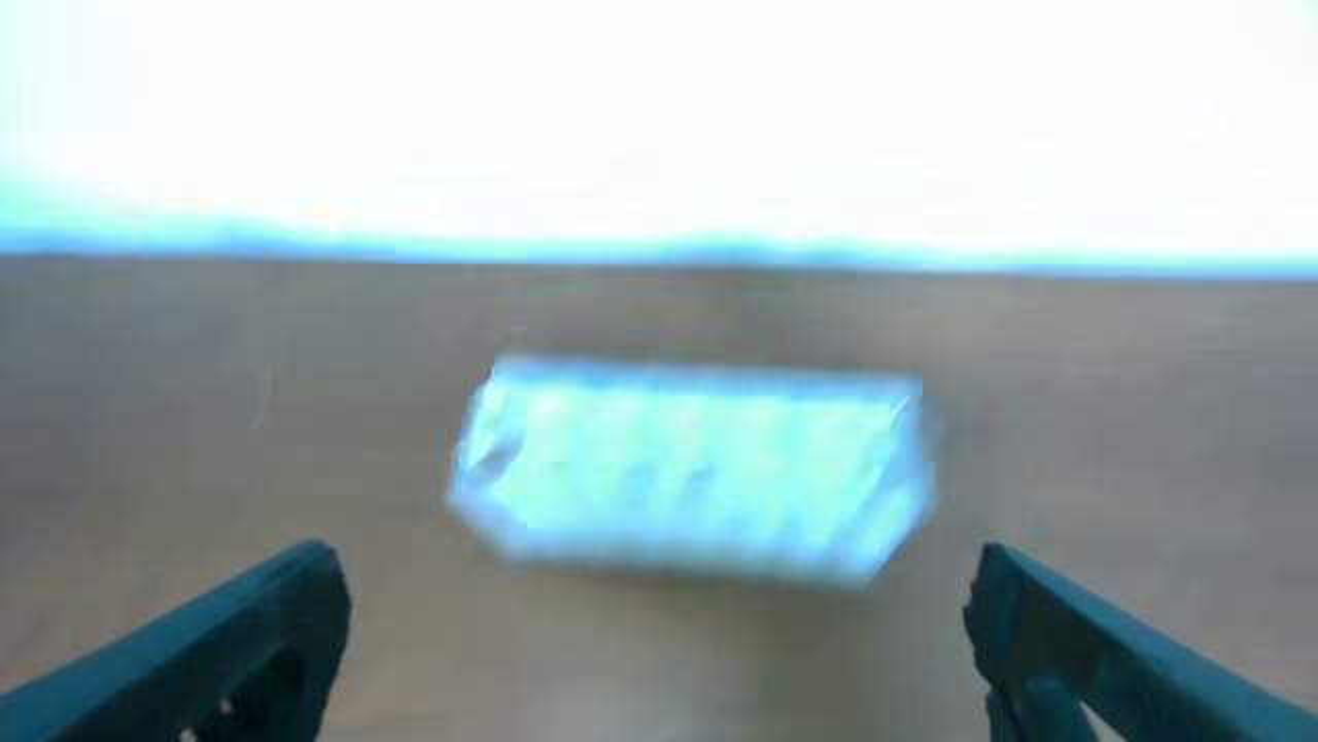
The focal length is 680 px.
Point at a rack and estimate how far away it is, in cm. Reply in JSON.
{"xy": [690, 473], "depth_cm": 26.0}
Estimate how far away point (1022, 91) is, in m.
0.309
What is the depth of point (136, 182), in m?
0.444
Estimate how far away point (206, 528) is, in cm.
36.5
